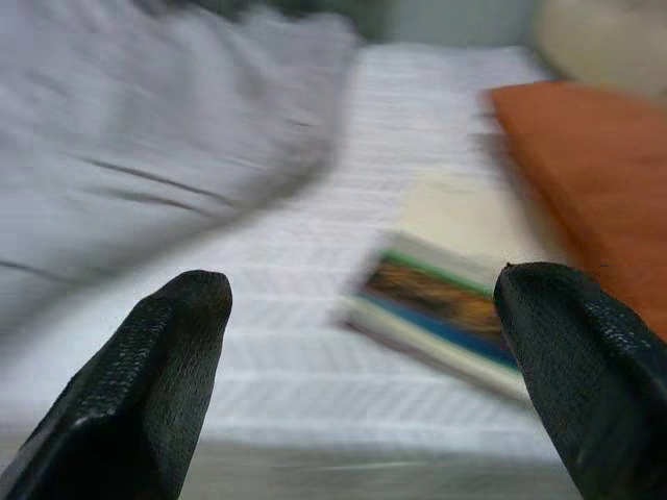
Query: Could you figure out which of the spot at pixel (223, 441) and the spot at pixel (397, 300) is farther away?
Result: The spot at pixel (397, 300).
Query: Distance of the book at (444, 297) from the lens in centimetres?
Result: 38.7 cm.
Query: From this vantage point, how far off is the spot at pixel (82, 368) in centimetres?
Result: 6.3 cm.
